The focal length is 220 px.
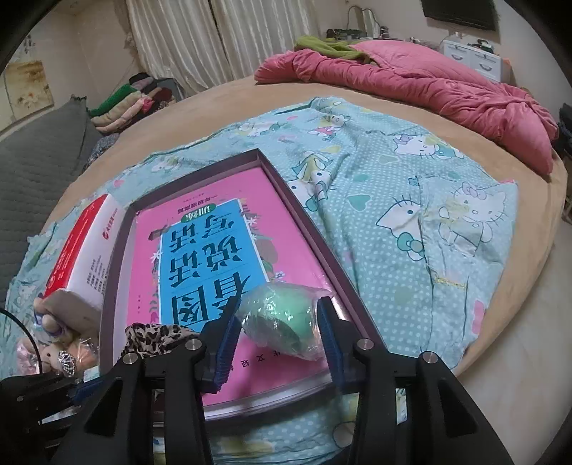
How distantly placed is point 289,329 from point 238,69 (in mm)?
2943

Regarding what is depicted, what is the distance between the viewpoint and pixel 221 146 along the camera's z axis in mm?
427

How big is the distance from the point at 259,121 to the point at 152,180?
11.24 inches

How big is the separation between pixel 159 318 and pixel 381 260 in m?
0.216

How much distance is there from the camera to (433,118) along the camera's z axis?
0.368 m

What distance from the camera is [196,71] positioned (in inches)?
73.42

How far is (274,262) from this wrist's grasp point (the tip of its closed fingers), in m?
0.077

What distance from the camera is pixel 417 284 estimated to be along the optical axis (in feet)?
0.528

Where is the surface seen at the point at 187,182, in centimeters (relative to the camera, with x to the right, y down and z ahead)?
(-14.3, -9.4, 30.4)

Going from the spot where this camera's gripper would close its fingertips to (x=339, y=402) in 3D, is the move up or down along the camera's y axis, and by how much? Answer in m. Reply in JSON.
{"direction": "down", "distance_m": 0.071}

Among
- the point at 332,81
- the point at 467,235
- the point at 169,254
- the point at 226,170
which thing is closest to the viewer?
the point at 467,235

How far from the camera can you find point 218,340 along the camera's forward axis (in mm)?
80

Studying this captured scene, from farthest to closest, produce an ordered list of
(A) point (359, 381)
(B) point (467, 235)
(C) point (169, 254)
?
(C) point (169, 254), (B) point (467, 235), (A) point (359, 381)

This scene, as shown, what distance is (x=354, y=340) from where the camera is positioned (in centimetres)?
8.3

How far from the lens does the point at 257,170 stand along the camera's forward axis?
0.310 meters

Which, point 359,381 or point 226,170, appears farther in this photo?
point 226,170

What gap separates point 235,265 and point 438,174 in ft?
0.923

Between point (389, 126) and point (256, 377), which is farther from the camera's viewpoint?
point (389, 126)

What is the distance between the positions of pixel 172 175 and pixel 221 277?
0.310 meters

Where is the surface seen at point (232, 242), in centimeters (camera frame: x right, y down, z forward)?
(-5.2, -0.2, 22.8)

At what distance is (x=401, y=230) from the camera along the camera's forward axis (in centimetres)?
19.5

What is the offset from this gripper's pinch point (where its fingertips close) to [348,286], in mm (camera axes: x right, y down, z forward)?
(44, -9, 14)

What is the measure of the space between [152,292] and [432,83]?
719 millimetres

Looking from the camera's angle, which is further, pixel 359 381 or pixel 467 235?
pixel 467 235

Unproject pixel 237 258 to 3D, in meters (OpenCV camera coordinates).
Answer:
(-0.044, 0.013, 0.214)

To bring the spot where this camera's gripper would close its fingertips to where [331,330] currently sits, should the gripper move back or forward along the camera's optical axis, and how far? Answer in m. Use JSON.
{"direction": "back", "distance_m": 0.039}

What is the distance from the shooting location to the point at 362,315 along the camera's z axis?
0.435 feet
